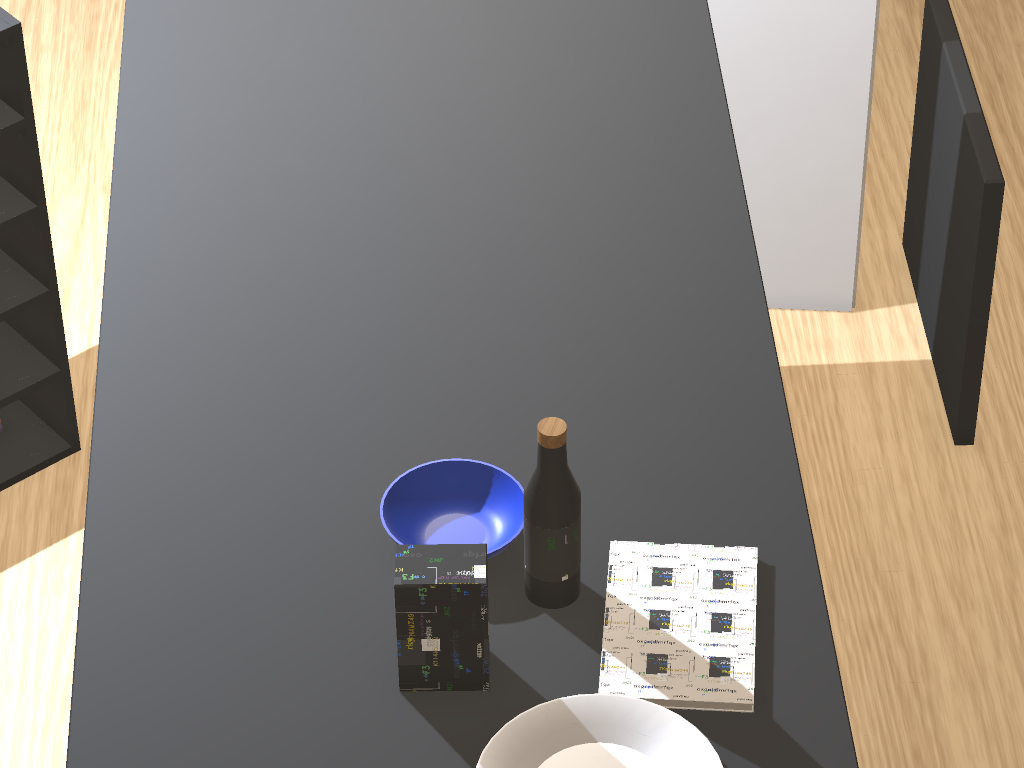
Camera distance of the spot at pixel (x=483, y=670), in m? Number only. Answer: 3.0
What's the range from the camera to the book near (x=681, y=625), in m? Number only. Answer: 3.1
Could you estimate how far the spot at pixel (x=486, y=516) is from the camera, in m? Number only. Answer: 3.2
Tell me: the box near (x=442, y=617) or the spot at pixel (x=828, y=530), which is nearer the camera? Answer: box near (x=442, y=617)
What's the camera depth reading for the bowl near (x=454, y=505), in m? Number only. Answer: 3.3
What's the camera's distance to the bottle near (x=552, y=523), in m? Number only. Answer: 3.1
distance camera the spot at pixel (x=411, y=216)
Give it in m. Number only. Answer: 3.7
